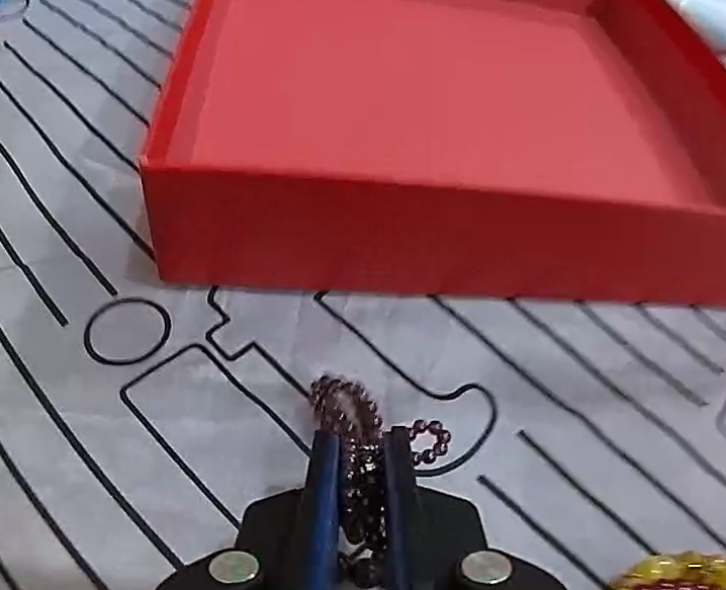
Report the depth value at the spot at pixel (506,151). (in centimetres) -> 25.0 cm
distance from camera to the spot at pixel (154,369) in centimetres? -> 16.7 cm
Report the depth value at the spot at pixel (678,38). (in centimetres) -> 28.0 cm
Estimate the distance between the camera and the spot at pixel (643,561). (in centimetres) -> 15.0 cm
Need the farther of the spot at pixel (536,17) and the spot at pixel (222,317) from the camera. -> the spot at pixel (536,17)
